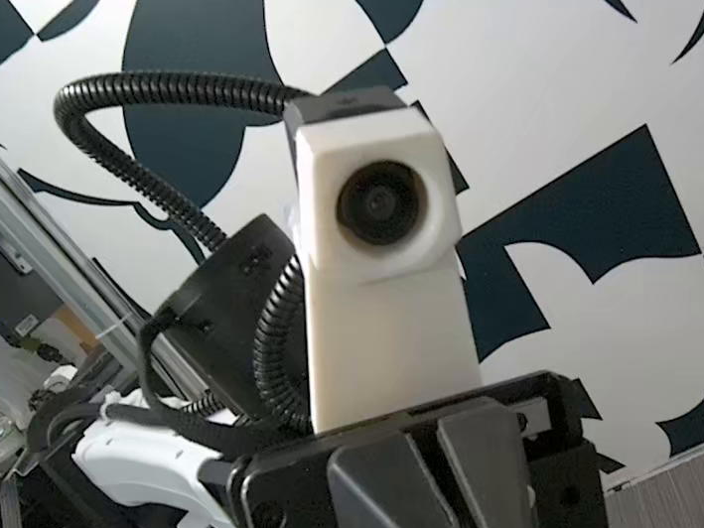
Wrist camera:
The z-distance from the camera to the surface at [336, 32] is 61.0 centimetres.
Of the surface at [631, 143] and the surface at [332, 125], the camera is farther from the surface at [631, 143].
The picture puts the surface at [365, 197] at a depth of 15.7 centimetres.
Looking through the camera, the surface at [447, 486] is about 14.7 centimetres away.
Seen from the camera, the surface at [586, 355] lies at a depth of 67.4 centimetres.
The surface at [149, 509] has a depth from the camera of 50.6 centimetres.
